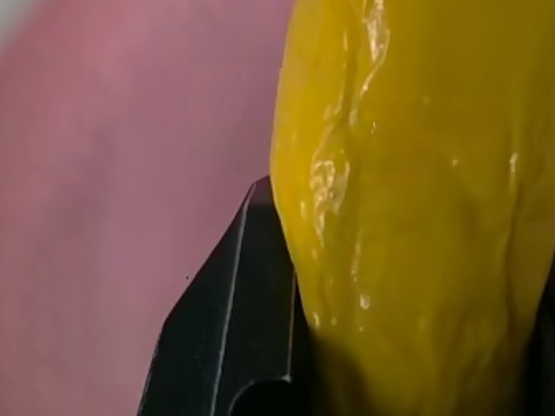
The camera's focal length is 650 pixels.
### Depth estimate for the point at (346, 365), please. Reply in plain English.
The point at (346, 365) appears at a camera distance of 0.061 m.

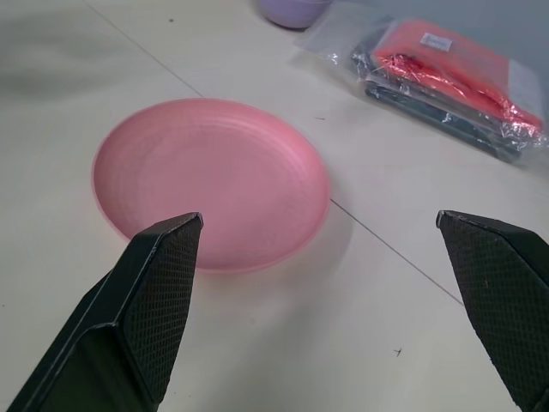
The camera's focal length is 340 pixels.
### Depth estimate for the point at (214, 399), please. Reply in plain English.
The point at (214, 399) appears at a camera distance of 0.201 m.

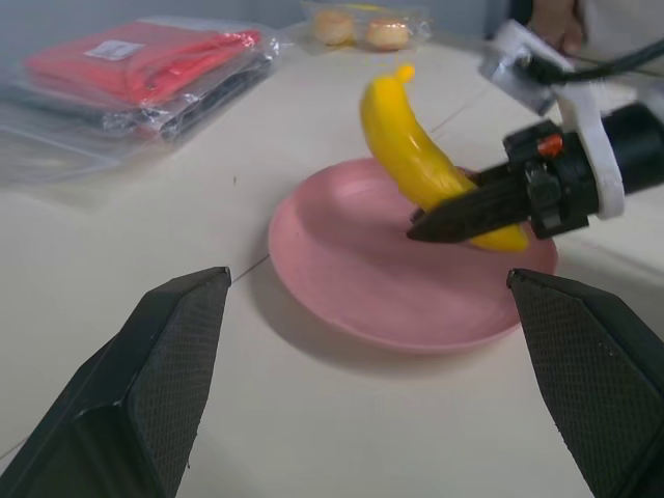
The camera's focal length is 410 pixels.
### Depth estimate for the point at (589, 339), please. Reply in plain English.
The point at (589, 339) appears at a camera distance of 0.071 m.

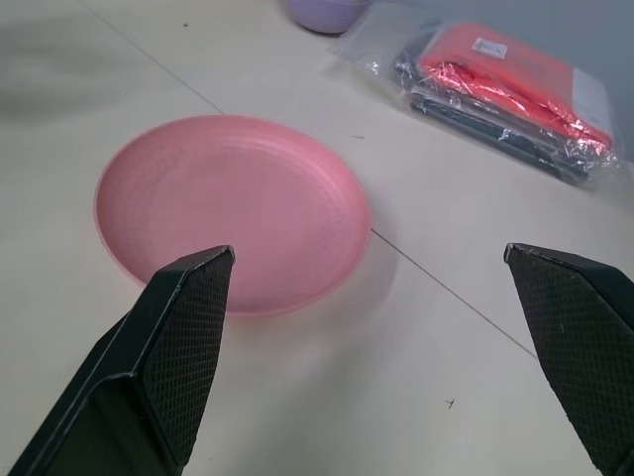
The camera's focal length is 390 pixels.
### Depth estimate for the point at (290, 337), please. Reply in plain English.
The point at (290, 337) appears at a camera distance of 0.250 m.

